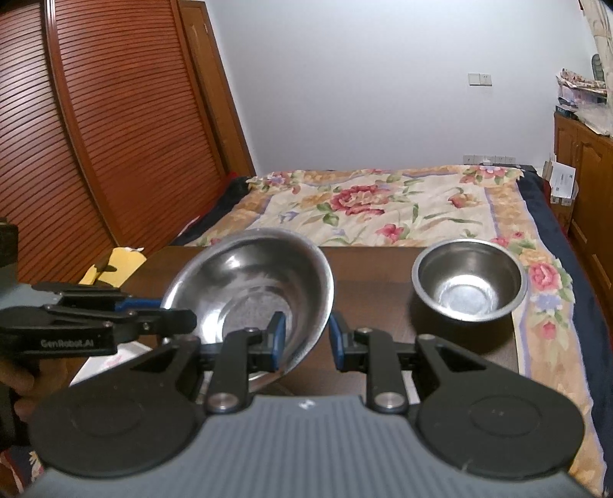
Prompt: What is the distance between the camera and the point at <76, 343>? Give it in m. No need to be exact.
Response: That's 0.11 m.

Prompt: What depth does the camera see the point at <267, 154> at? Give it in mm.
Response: It's about 2423 mm away.

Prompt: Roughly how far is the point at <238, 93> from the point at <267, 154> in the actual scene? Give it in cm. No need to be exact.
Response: About 63 cm apart.

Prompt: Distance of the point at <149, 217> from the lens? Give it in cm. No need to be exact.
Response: Looks like 105 cm.

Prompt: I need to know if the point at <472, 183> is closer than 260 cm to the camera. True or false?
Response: true

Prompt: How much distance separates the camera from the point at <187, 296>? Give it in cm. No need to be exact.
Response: I'd say 19 cm.

